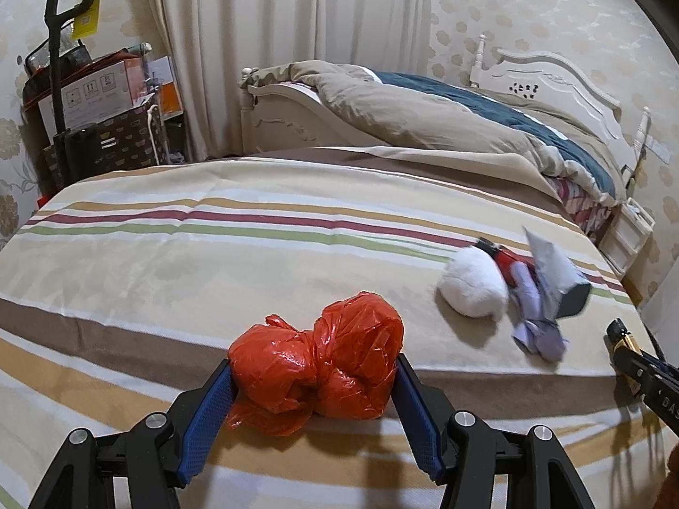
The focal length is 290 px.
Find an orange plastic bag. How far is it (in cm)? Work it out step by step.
Pixel: (335, 370)
Edge pixels: (235, 381), (401, 348)
Size in the image = √((401 − 235)² + (381 − 348)²) = 169 px
True size ≈ 6.3 cm
Depth = focal length × true size / size in the image = 290 × 6.3 / 169 = 10.8 cm
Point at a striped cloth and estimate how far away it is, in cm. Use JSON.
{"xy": [120, 295], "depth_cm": 16.6}
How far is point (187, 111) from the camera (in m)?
1.334
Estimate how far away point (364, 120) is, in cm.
49.6
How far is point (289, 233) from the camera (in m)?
0.212
